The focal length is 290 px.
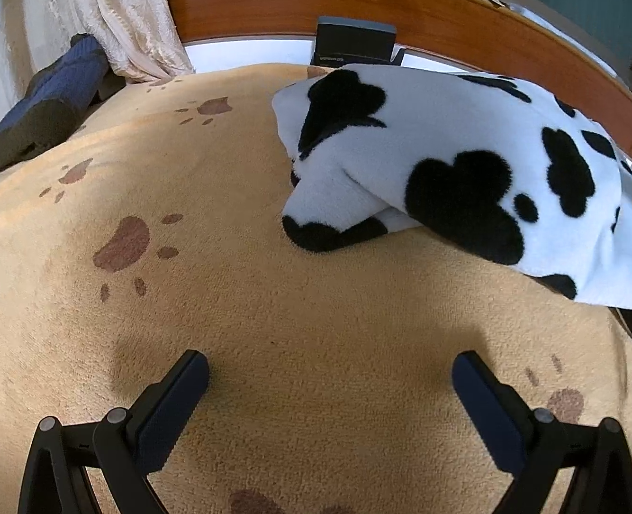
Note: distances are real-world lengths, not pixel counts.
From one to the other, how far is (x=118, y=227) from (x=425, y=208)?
0.558 feet

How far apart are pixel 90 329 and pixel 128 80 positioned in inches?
16.79

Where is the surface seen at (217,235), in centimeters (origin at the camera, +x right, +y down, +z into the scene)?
(-5.2, -1.1, 14.8)

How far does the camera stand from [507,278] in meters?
0.14

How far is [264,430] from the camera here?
9.3 cm

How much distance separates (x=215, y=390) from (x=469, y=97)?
182mm

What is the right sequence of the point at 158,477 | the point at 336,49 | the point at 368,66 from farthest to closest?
the point at 336,49, the point at 368,66, the point at 158,477

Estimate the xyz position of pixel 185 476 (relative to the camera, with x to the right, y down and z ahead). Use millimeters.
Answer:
(-50, 81, 78)

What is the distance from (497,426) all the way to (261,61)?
0.45 m

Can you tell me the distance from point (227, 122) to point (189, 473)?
249mm

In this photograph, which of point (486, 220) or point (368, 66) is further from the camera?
point (368, 66)

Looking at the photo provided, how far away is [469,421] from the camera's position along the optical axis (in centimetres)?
9.5

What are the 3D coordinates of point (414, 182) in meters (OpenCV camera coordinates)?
(0.039, -0.030, 0.110)

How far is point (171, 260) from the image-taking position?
0.448 feet

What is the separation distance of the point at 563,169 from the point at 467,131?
6.1cm

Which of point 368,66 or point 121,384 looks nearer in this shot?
point 121,384

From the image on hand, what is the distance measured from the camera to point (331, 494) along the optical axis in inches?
3.09

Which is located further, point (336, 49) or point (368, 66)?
point (336, 49)

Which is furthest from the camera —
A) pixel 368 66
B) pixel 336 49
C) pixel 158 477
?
pixel 336 49

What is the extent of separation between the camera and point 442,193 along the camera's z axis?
0.358 ft

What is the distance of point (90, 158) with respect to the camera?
201 mm

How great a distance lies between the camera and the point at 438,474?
0.269 feet

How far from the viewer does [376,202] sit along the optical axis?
12.4 centimetres
